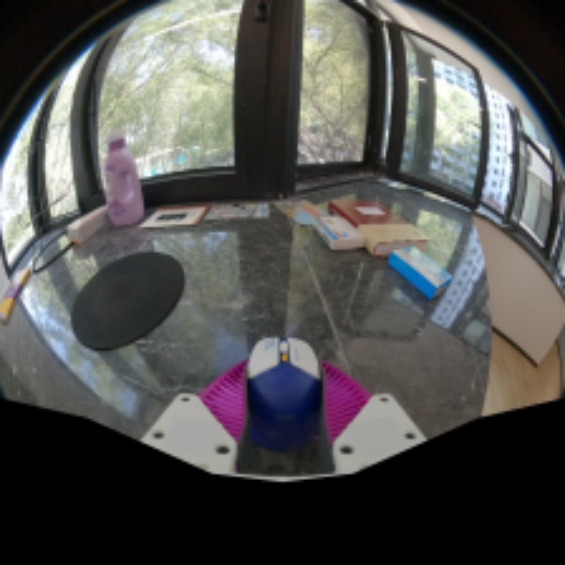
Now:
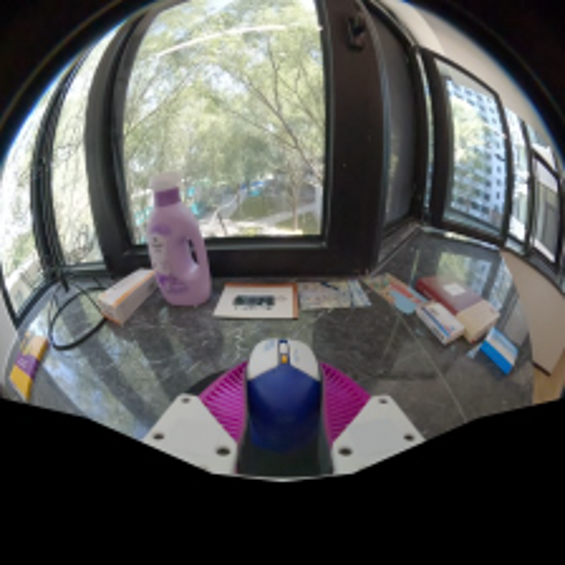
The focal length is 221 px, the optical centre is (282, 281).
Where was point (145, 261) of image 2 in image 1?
[104, 198]
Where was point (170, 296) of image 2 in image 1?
[115, 219]
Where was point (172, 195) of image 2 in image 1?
[120, 143]
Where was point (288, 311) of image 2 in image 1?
[191, 220]
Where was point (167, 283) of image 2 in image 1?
[113, 208]
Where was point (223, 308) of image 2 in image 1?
[148, 222]
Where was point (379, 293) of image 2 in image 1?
[283, 211]
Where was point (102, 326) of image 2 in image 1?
[68, 250]
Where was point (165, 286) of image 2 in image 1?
[111, 211]
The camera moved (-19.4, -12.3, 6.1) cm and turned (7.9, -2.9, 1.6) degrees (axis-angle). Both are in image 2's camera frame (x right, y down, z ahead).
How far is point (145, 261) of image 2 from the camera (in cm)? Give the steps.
In image 1: (104, 198)
Lens distortion: too large to triangulate
Depth ≈ 49.5 cm
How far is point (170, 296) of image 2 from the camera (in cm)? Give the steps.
In image 1: (115, 219)
Lens distortion: too large to triangulate
Depth ≈ 42.2 cm
